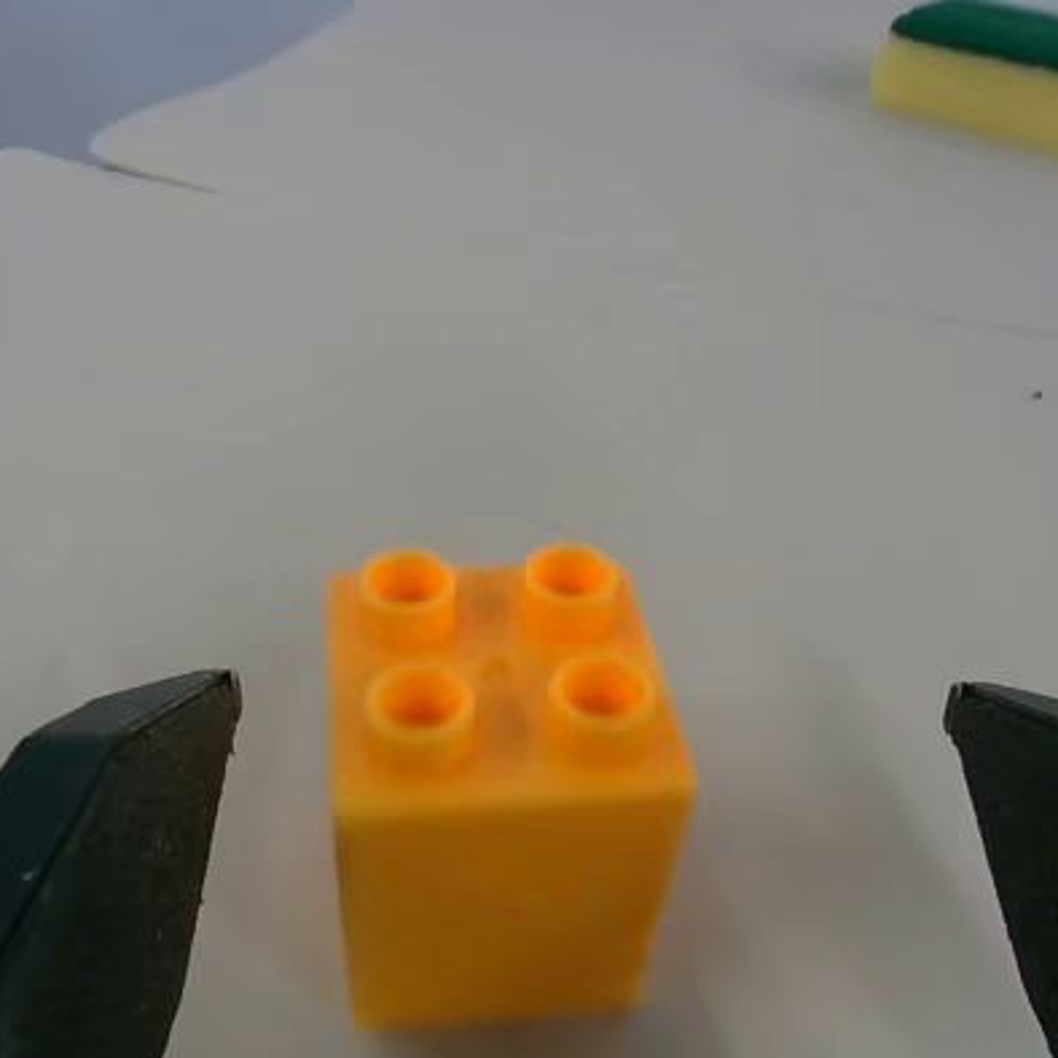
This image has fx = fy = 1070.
- Determine whether the orange-yellow cube is wider than 8 centimeters. Reply YES or NO.
- NO
- How far is the orange-yellow cube from me, looking through this camera in cm?
- 9.4 centimeters
- In the real world, how long is the orange-yellow cube in cm?
- 4.9 centimeters
